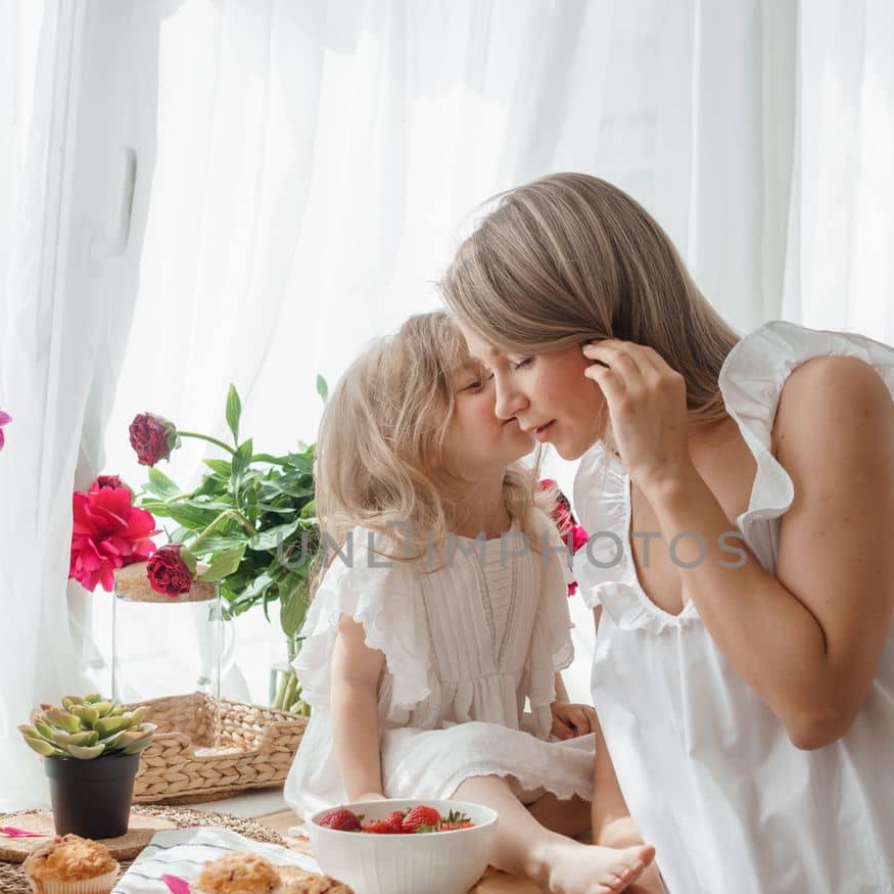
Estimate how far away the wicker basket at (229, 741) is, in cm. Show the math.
Edge pixels: (145, 750), (299, 744)
Actual span ~ 18.8 cm
Apparent span = sqrt((299 - 145)**2 + (750 - 744)**2) = 154 px
Focal length ~ 1460 px
Distance from the camera = focal length * actual span / apparent span = 1460 * 18.8 / 154 = 178.2 cm
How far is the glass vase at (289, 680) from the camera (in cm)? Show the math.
Edge pixels: (288, 639), (296, 715)
Actual span ~ 9.6 cm
Apparent span = sqrt((296 - 288)**2 + (715 - 639)**2) = 76 px
Distance from the camera = focal length * actual span / apparent span = 1460 * 9.6 / 76 = 184.4 cm
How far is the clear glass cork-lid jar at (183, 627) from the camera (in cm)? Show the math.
Edge pixels: (94, 648), (236, 648)
Actual span ~ 17.8 cm
Apparent span = 236 - 94 = 142 px
Distance from the camera = focal length * actual span / apparent span = 1460 * 17.8 / 142 = 183.0 cm
